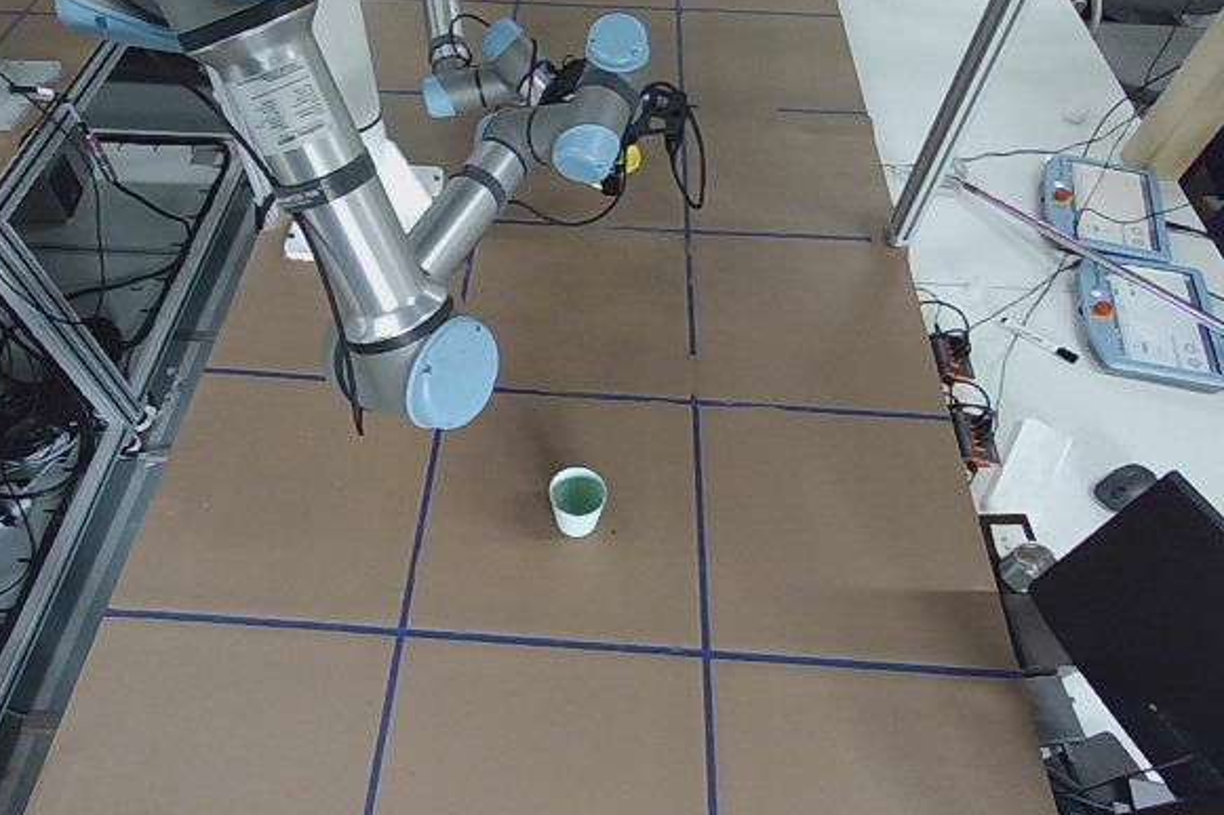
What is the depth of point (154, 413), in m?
2.212
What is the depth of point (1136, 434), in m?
1.327
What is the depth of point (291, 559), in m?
1.083
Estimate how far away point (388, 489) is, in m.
1.147
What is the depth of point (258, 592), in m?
1.055
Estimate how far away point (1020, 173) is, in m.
1.730
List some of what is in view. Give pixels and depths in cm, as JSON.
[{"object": "black computer mouse", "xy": [1123, 483], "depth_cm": 122.4}, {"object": "black laptop", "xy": [1138, 611], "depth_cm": 83.0}]
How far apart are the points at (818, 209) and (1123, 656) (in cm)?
92.8
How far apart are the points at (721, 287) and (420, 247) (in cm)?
64.4
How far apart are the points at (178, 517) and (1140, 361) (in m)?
1.629
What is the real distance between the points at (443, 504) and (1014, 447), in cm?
94.3
